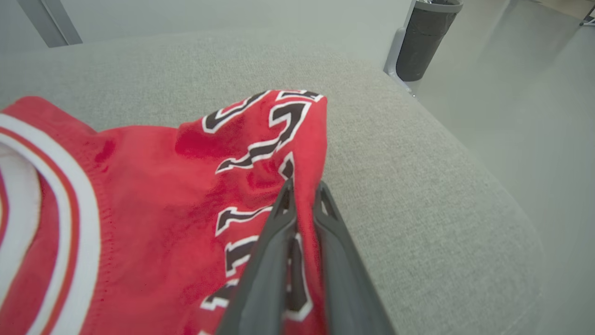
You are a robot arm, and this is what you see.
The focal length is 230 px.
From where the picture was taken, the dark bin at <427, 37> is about 88 centimeters away.
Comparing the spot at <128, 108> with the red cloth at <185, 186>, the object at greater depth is the spot at <128, 108>.
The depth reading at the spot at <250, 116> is 11 centimeters.
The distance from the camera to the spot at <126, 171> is 12 centimeters.
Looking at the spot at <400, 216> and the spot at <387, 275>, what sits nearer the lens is the spot at <387, 275>.
